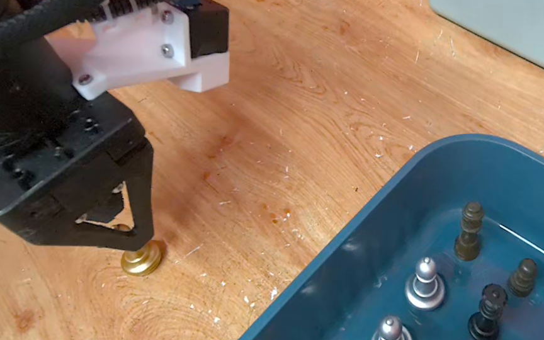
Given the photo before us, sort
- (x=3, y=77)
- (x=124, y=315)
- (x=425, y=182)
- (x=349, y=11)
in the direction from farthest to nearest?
(x=349, y=11)
(x=124, y=315)
(x=425, y=182)
(x=3, y=77)

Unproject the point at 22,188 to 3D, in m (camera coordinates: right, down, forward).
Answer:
(-0.100, 0.008, 0.215)

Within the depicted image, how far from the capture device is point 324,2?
0.496 m

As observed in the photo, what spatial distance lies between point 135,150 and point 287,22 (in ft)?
0.945

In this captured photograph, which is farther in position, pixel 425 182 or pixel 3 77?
pixel 425 182

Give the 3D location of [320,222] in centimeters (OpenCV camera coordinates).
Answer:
(3.8, 3.6, 31.7)

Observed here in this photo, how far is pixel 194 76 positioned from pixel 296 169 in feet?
0.382

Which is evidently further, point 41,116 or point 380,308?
point 380,308

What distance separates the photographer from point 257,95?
1.376 feet

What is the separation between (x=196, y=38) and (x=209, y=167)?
0.452 ft

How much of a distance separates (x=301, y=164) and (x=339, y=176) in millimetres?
35

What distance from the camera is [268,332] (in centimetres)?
21.4

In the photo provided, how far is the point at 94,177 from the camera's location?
0.773ft

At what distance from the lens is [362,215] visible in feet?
0.770

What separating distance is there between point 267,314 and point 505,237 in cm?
17.0

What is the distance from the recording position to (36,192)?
0.216 metres

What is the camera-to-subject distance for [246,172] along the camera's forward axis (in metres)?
0.363

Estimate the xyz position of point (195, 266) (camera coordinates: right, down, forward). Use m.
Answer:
(-0.049, 0.063, 0.322)

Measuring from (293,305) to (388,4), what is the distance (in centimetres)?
36.7

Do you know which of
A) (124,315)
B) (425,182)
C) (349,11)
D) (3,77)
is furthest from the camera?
(349,11)

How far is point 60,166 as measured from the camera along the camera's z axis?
220mm

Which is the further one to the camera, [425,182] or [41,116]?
[425,182]

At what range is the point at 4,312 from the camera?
339 millimetres
